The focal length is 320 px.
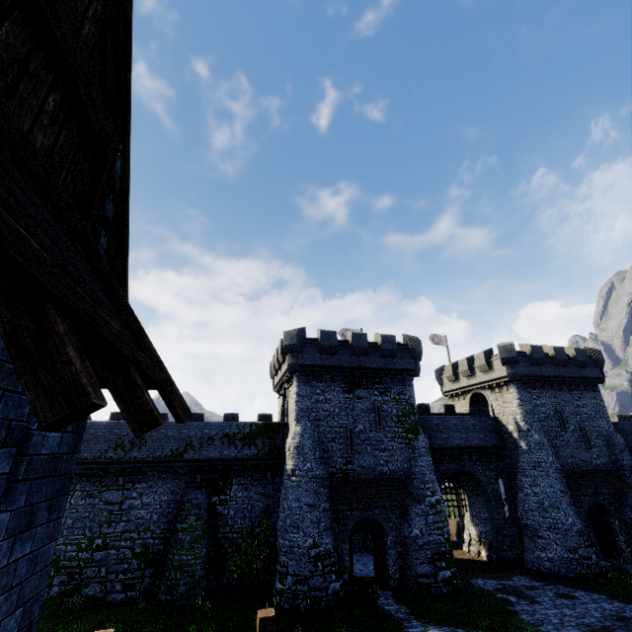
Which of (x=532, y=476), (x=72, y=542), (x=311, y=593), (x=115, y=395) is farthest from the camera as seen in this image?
(x=532, y=476)

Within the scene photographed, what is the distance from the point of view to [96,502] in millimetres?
20766

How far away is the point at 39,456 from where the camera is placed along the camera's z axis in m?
2.60

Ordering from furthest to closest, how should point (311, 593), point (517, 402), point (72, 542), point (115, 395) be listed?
point (517, 402) > point (72, 542) > point (311, 593) > point (115, 395)

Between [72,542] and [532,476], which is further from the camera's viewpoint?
[532,476]

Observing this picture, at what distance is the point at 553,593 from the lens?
64.0 feet

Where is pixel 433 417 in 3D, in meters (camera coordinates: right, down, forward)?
(10.45, 9.04, 28.22)

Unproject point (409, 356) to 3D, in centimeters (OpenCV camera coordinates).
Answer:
(774, 340, 2620)

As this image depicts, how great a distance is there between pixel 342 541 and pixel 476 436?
611 inches

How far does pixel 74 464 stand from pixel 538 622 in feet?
78.4

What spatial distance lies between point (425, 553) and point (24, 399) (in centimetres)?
2545

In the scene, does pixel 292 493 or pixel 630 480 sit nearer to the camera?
pixel 292 493

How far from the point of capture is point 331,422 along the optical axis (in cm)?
2320

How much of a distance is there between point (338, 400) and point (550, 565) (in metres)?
19.3

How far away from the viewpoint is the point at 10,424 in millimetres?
2307

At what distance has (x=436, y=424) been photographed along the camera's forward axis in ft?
92.1

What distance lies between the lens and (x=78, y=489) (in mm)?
20797

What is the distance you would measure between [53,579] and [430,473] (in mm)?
24874

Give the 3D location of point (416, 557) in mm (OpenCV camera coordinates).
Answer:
(6562, 15807, 20688)

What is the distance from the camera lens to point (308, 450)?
2155cm

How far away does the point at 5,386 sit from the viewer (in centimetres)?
223

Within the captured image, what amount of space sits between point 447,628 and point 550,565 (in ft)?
42.7

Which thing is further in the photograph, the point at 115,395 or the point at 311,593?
the point at 311,593
